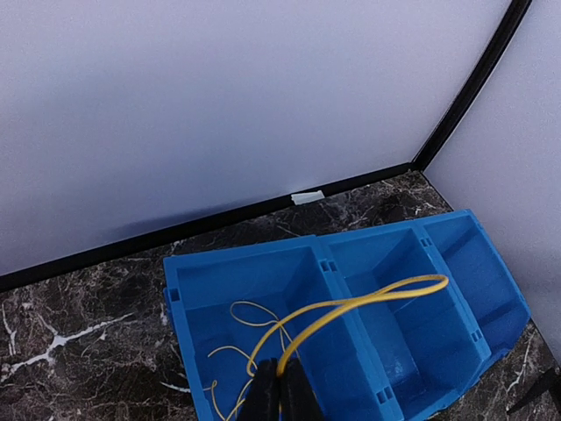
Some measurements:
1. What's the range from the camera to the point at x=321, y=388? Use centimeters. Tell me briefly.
From where the picture was taken, the point at x=321, y=388 is about 29.7 centimeters away.
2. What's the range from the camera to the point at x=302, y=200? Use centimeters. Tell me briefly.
From where the picture was taken, the point at x=302, y=200 is about 51.8 centimeters away.
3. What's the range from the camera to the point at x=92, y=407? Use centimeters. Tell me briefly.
From where the picture was taken, the point at x=92, y=407 is about 23.4 centimeters away.
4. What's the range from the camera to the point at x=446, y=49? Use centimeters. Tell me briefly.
From where the picture was taken, the point at x=446, y=49 is about 40.9 centimeters away.
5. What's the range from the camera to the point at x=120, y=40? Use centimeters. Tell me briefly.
From where the picture was taken, the point at x=120, y=40 is about 19.6 centimeters away.
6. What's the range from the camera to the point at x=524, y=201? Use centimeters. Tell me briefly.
From where the picture was taken, the point at x=524, y=201 is about 49.6 centimeters away.
